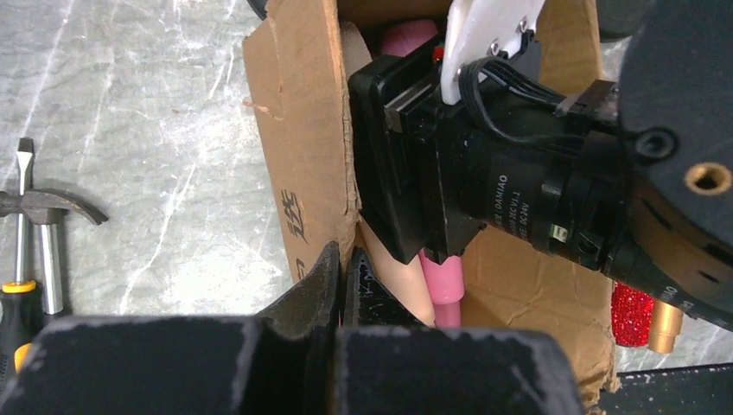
Say the depth of the surface at (532, 317). Round it. Write numbers in words. Twenty-four centimetres.
If you measured from the camera, how much farther would the surface at (650, 353) be than the surface at (161, 279)? Round it. Write numbers in words. Ten centimetres.
How far back from the lens is the surface at (607, 146)? Round it. Write numbers in words. Eleven centimetres.
Which is more close to camera, the surface at (299, 173) or the surface at (558, 162)? The surface at (558, 162).
How far away does the surface at (472, 218) sit from the point where this was shot? Round it. Write numbers in words. Seventeen centimetres.
Estimate how far the surface at (299, 173) lies from the surface at (161, 279) in the physical scene. Round it. Write numbers in words. Eighteen centimetres.
